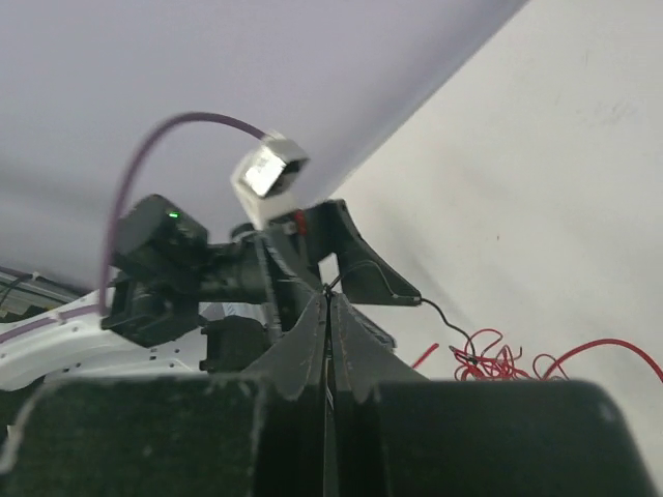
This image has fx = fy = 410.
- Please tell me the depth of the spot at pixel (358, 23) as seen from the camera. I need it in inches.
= 24.9
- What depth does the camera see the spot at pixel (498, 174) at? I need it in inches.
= 21.1
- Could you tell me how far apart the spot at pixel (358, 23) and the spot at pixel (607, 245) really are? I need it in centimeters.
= 48.3
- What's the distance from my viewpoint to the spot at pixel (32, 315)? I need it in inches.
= 26.8
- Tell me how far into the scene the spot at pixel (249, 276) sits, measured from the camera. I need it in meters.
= 0.340
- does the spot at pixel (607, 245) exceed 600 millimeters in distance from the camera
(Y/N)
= N.
